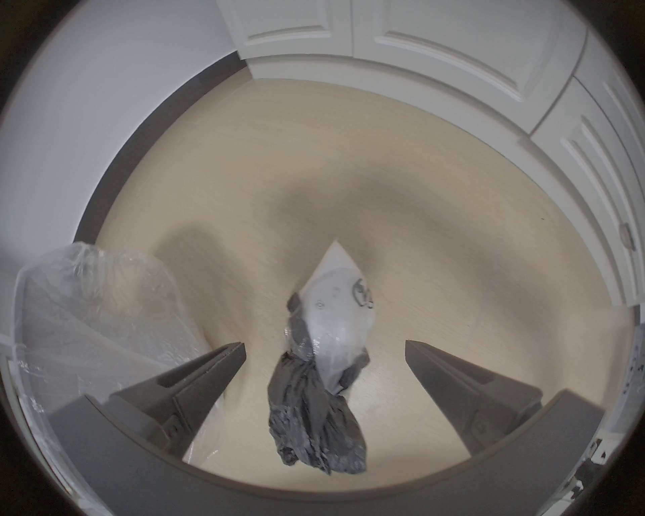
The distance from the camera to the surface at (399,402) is 16.7 cm.
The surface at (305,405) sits 9.2 cm from the camera.
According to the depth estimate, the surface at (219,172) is 29.1 cm from the camera.
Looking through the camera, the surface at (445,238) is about 21.3 cm away.
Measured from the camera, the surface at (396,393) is 17.2 cm away.
